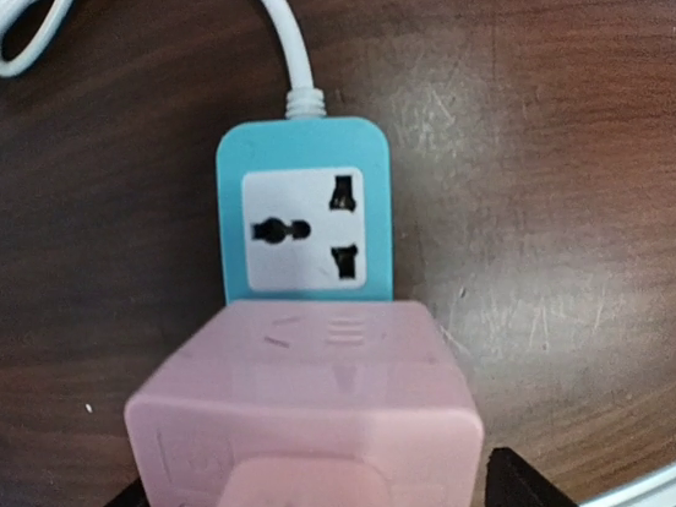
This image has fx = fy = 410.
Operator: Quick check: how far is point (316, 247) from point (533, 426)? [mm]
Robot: A string stretched from point (316, 247) to point (533, 426) would measure 127 mm.
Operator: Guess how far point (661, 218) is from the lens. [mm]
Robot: In camera coordinates, point (661, 218) has a depth of 142 mm.
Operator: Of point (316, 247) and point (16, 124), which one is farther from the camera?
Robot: Between point (16, 124) and point (316, 247), the greater distance from the camera belongs to point (16, 124).
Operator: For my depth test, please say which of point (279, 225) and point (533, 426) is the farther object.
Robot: Comparing point (533, 426) and point (279, 225), the more distant object is point (533, 426).
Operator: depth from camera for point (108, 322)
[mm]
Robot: Point (108, 322) appears at a camera distance of 152 mm.
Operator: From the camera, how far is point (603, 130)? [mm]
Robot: The estimated depth of point (603, 130) from the camera is 137 mm.
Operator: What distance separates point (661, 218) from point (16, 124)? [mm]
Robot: Measured point to point, point (661, 218) and point (16, 124) are 287 mm apart.
